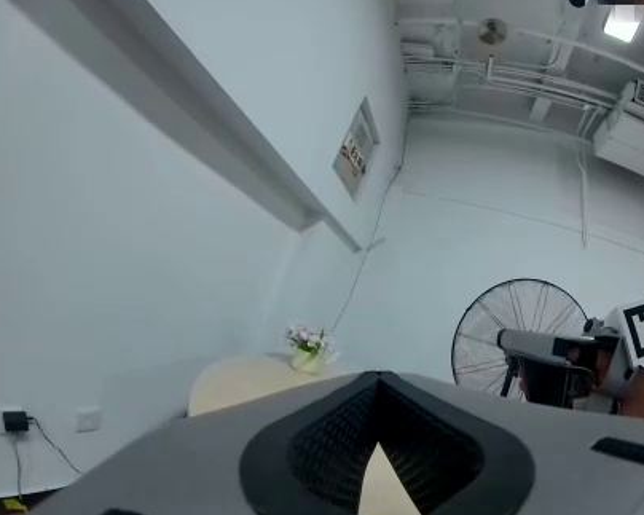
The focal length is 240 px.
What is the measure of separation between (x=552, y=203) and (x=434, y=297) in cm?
128.8

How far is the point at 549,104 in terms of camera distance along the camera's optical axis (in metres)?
1.220

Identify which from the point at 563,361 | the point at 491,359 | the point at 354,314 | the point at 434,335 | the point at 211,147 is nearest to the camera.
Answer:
the point at 563,361

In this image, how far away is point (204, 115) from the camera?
743mm

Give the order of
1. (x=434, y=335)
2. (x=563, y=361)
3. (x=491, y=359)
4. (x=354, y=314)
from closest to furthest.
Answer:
(x=563, y=361)
(x=491, y=359)
(x=434, y=335)
(x=354, y=314)

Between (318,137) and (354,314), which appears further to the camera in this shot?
(354,314)

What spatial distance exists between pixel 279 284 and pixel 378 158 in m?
1.138

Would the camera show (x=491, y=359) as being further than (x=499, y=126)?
No

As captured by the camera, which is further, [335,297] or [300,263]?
[335,297]

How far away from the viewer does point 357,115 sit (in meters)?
1.332

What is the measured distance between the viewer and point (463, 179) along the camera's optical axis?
1724mm

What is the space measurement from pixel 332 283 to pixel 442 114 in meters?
1.930

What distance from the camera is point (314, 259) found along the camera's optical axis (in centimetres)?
139.2

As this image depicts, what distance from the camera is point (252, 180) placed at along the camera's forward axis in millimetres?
1010

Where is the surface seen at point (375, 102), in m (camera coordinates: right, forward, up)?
(0.311, 1.376, 1.022)

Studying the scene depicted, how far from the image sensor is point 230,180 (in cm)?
92.1

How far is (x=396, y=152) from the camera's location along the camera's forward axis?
1.938 meters

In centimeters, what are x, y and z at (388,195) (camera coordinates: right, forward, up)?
(55.8, 196.4, 54.2)

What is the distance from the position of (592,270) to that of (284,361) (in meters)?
2.192

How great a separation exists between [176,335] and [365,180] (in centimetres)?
138.8

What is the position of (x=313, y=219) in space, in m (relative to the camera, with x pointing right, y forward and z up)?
(-0.052, 1.361, 0.216)

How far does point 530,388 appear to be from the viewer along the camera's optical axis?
0.183 m

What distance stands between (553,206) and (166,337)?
8.435ft
